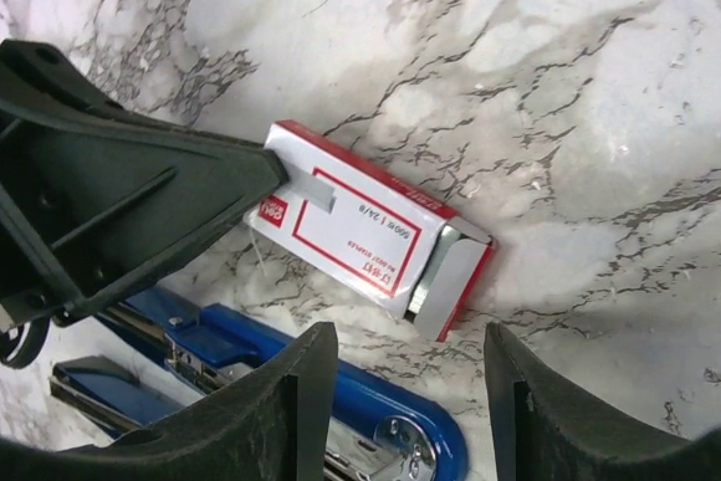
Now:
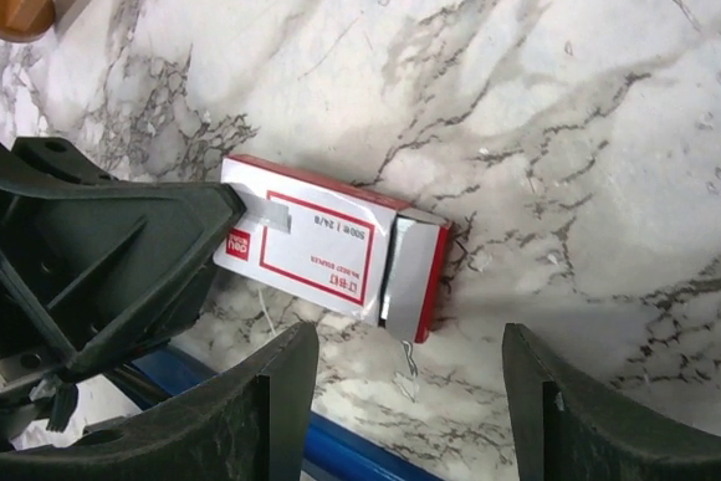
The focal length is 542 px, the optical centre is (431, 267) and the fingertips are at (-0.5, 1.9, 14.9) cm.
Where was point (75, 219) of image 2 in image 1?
[85, 154]
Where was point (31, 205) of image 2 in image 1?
[28, 128]
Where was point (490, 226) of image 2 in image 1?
[481, 156]
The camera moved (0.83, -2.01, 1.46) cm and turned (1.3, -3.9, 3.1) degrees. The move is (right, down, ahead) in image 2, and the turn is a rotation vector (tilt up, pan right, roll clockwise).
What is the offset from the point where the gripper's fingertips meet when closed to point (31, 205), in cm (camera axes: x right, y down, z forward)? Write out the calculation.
In image 1: (28, 128)
Lens distortion: small
Corrected for the turn = (28, 128) rotated by (-1.3, 3.9, -3.1) degrees = (78, 167)
Disparity in x = 78 - 31 = 47 px
Pixels from centre = 78 - 431 = -353 px
Depth = (focal length · move right - pixels from centre · move ahead) / disparity = (542 · 0.83 - (-353) · 1.46) / 47 = (449.86 - (-515.38)) / 47 = 965.24 / 47 = 20.5 cm
Right of the camera ≈ -15.4 cm
Down from the camera ≈ -2.4 cm
Offset = (right, down, depth) - fingertips = (-15.4, -2.4, 20.5) - (-0.5, 1.9, 14.9) = (-14.9, -4.3, 5.6) cm
Would closing now pinch that exact spot? no
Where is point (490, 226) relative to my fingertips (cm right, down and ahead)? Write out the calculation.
In image 1: (481, 156)
Lens distortion: small
Corrected for the turn = (481, 156) rotated by (-1.3, 3.9, -3.1) degrees = (512, 164)
Disparity in y = 164 - 226 = -62 px
Pixels from centre = 164 - 267 = -103 px
Depth = (focal length · move down - pixels from centre · move ahead) / disparity = (542 · (-2.01) - (-103) · 1.46) / (-62) = (-1089.42 - (-150.38)) / (-62) = -939.04 / (-62) = 15.1 cm
Right of the camera = (x - centre x) · depth / focal length = (490 - 431) · 15.1 / 542 = 1.6 cm
Down from the camera = (y - centre y) · depth / focal length = (226 - 267) · 15.1 / 542 = -1.1 cm
Offset = (right, down, depth) - fingertips = (1.6, -1.1, 15.1) - (-0.5, 1.9, 14.9) = (2.1, -3.0, 0.2) cm
Would closing now pinch that exact spot? no
